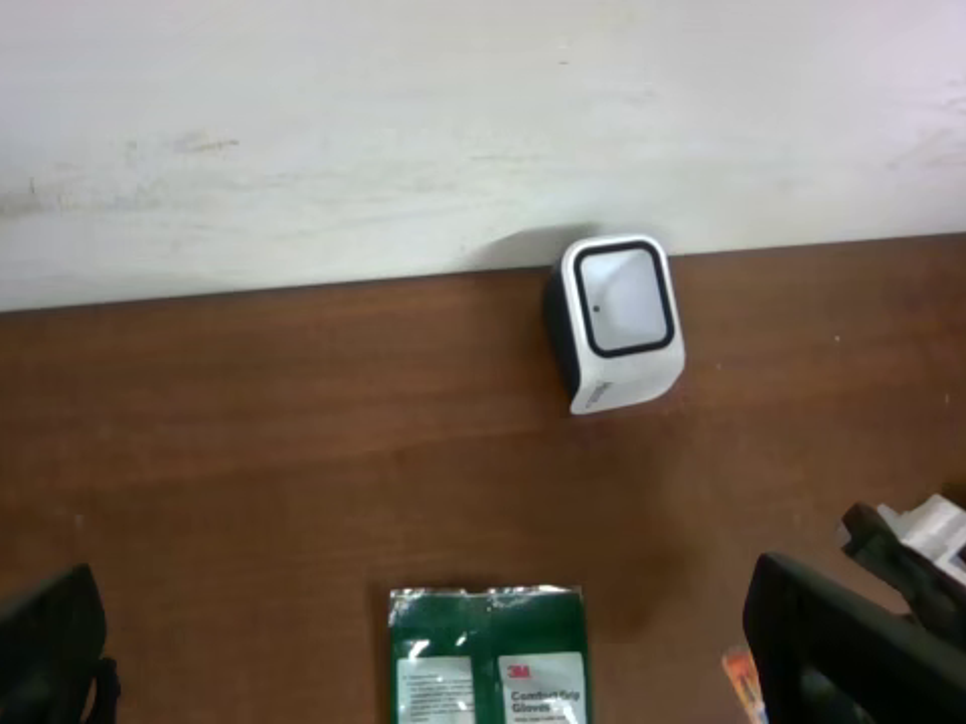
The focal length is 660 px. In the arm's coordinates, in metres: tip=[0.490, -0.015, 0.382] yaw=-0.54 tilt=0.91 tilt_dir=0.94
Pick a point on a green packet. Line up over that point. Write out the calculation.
Green packet: pixel (488, 646)
Spot straight below the gripper: (358, 659)
Error right in the image ≈ 0.090 m
Error up in the image ≈ 0.009 m
Image right, in the arm's axes = (cos(yaw), sin(yaw)) = (cos(-0.54), sin(-0.54)) = (0.858, -0.514)
Image up, in the arm's axes = (-sin(yaw), cos(yaw)) = (0.514, 0.858)
Move = error right × image right + error up × image up = 0.090 × (0.858, -0.514) + 0.009 × (0.514, 0.858) = (0.082, -0.039) m
Goal = tip + move = (0.490, -0.015) + (0.082, -0.039) = (0.572, -0.054) m
Length of the move = √(0.082² + (-0.039)²) = 0.091 m
Already lined up (within 0.02 m)? 0.091 ≥ 0.02, so no
